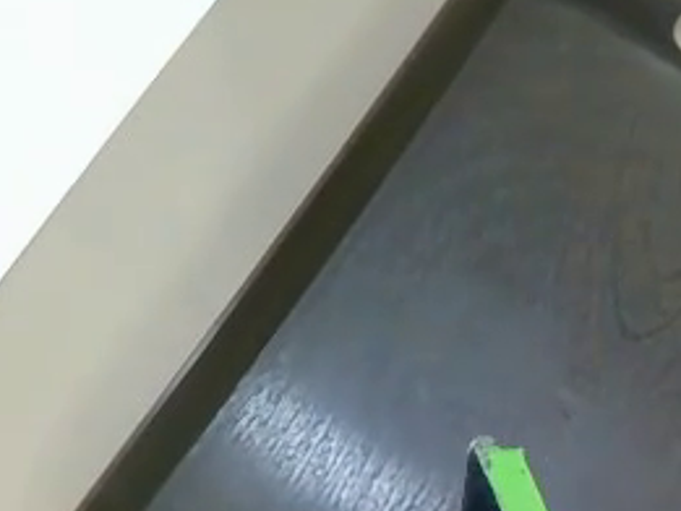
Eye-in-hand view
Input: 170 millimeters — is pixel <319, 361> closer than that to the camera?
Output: no
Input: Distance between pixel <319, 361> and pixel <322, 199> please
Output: approx. 74 millimeters
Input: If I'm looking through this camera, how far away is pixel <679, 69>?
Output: approx. 453 millimeters
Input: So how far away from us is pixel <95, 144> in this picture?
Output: approx. 478 millimeters
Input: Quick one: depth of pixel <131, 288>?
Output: approx. 454 millimeters
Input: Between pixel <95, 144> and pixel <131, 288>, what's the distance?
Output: approx. 82 millimeters
